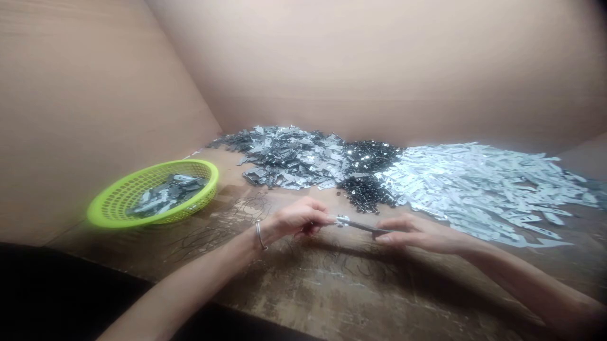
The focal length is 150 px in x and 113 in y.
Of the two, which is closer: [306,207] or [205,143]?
[306,207]

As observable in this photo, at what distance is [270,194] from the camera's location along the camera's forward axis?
38.8cm

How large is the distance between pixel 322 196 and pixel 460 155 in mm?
469

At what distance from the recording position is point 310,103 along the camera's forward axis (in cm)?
48.2

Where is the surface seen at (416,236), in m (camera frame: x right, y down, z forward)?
(0.146, 0.118, 0.199)

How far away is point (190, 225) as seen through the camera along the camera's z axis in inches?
12.82

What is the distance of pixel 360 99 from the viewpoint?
0.43 m

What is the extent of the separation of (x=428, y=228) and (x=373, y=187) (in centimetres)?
18.4

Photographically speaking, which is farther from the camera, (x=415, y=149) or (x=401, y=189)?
(x=415, y=149)

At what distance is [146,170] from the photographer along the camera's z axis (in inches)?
14.61

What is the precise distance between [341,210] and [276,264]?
0.18 metres

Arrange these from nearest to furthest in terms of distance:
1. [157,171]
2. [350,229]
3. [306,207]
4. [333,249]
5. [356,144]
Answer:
1. [306,207]
2. [333,249]
3. [350,229]
4. [157,171]
5. [356,144]

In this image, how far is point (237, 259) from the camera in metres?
0.20

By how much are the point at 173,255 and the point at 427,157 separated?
0.71 m

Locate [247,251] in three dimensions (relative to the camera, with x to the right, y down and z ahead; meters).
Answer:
(-0.082, 0.150, 0.206)

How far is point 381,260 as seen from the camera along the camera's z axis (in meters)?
0.26

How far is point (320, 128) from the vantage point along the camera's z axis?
0.56m

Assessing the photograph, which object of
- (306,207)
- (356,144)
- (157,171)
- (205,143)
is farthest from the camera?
(205,143)

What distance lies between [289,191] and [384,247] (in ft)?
0.83

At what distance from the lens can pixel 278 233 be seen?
0.715 feet

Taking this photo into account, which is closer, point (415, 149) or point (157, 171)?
point (157, 171)

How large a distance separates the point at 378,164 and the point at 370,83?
0.30m

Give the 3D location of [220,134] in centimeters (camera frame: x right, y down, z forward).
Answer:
(-38.8, -20.6, 66.8)
